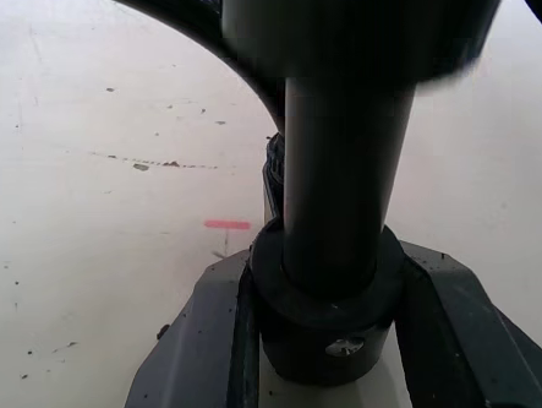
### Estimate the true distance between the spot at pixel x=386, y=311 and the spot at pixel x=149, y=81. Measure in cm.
Around 11.6 centimeters.

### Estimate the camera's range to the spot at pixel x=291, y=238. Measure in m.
Around 0.074 meters.

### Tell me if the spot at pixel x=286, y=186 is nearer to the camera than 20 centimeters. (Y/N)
Y.

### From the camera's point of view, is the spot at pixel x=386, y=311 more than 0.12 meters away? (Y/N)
N.

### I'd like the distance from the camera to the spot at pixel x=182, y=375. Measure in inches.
Around 2.4 inches.

